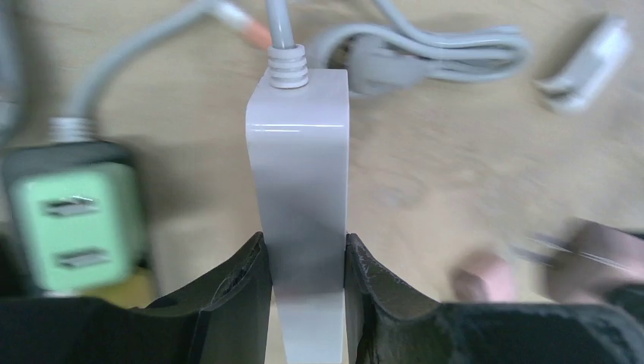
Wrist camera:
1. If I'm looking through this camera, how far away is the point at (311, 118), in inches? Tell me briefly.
Roughly 4 inches from the viewpoint.
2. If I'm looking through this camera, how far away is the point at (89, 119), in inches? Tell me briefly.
Roughly 7 inches from the viewpoint.
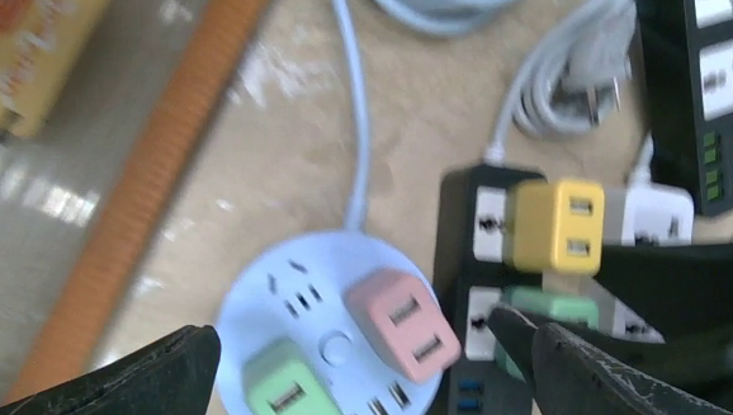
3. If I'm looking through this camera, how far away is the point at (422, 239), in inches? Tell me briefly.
Roughly 11 inches from the viewpoint.
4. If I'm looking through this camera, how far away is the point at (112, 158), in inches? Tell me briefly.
Roughly 10 inches from the viewpoint.
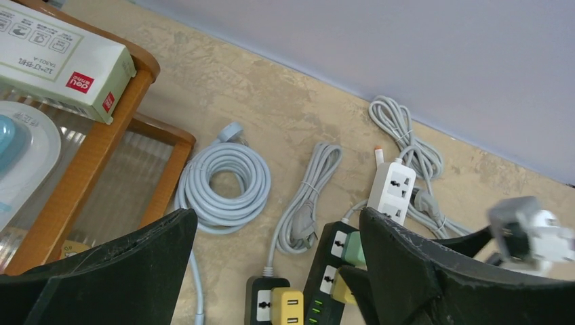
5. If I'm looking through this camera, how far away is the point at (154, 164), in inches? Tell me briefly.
Roughly 15 inches from the viewpoint.
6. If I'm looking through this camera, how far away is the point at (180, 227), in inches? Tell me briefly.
Roughly 5 inches from the viewpoint.
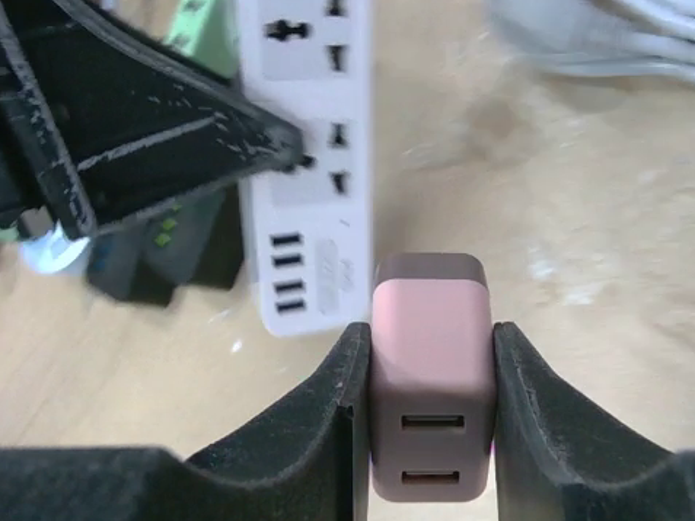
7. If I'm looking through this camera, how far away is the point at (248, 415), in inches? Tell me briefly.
Roughly 14 inches from the viewpoint.
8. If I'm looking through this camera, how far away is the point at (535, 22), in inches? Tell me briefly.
Roughly 9 inches from the viewpoint.
